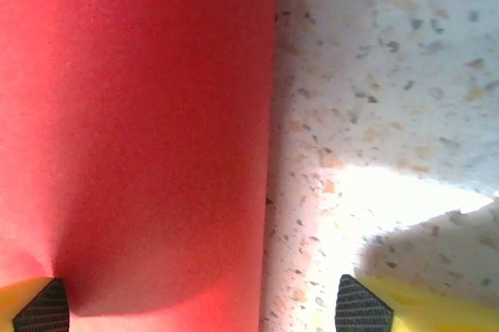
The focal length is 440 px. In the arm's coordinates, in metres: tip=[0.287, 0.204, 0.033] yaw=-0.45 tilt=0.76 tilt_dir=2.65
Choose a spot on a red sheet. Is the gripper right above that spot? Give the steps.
Red sheet: at (56, 28)
Going straight down, the gripper lands at: (212, 289)
Offset right in the image ~ -0.021 m
Offset up in the image ~ 0.057 m
Image right, in the arm's axes = (cos(yaw), sin(yaw)) = (cos(-0.45), sin(-0.45)) = (0.900, -0.435)
Image up, in the arm's axes = (-sin(yaw), cos(yaw)) = (0.435, 0.900)
Move = offset right * image right + offset up * image up = -0.021 * (0.900, -0.435) + 0.057 * (0.435, 0.900) = (0.006, 0.060) m
Goal = tip + move = (0.287, 0.204) + (0.006, 0.060) = (0.293, 0.264) m
Distance to move = sqrt(0.006**2 + 0.060**2) = 0.060 m
Lined up (within 0.02 m)? 0.060 >= 0.02, so no
